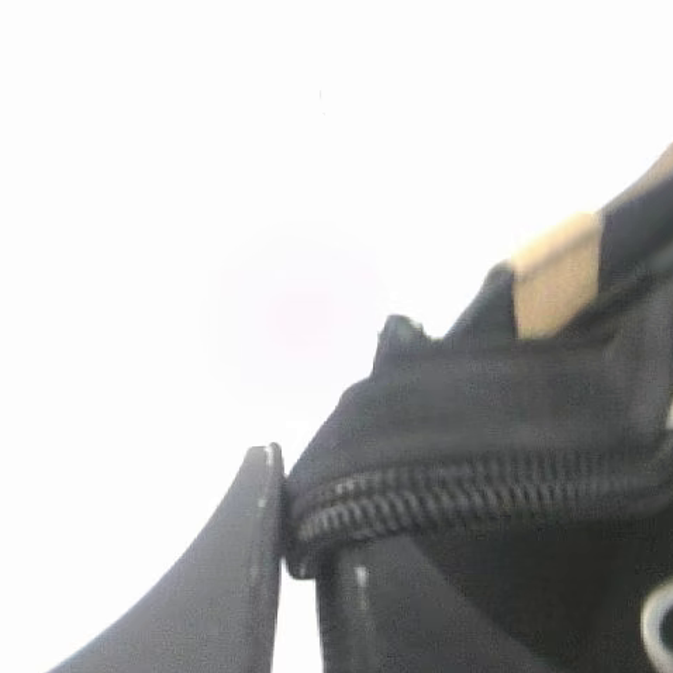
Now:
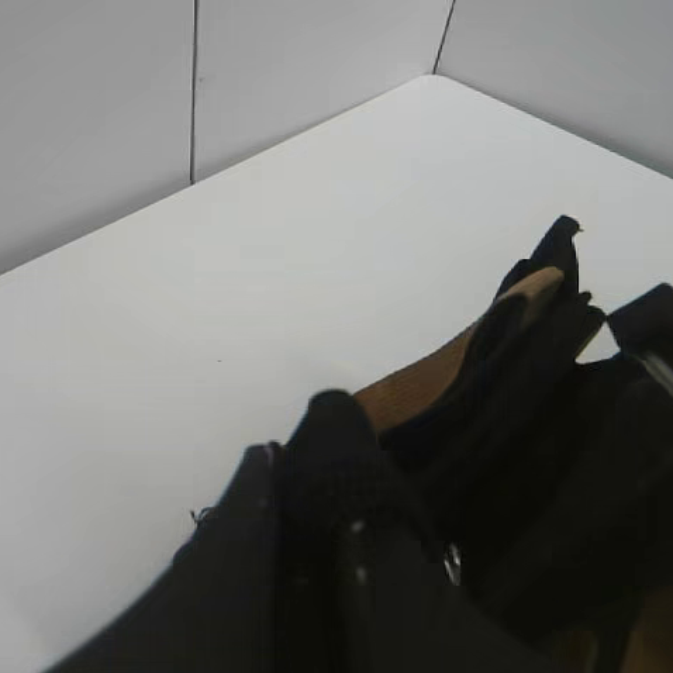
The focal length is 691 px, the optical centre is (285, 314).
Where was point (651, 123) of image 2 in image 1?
out of view
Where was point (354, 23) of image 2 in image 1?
out of view
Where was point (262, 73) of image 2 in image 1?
out of view
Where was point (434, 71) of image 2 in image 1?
out of view
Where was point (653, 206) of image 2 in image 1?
out of view
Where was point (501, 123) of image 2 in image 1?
out of view
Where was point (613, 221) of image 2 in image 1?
out of view
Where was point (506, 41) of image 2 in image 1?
out of view
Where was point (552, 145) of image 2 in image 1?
out of view
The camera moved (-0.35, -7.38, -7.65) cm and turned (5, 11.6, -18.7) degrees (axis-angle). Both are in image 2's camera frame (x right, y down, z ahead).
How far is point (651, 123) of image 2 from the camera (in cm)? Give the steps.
In image 1: out of view, so can't triangulate
Depth ≈ 79.3 cm
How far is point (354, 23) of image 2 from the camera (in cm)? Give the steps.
In image 1: out of view, so can't triangulate
Depth ≈ 74.9 cm
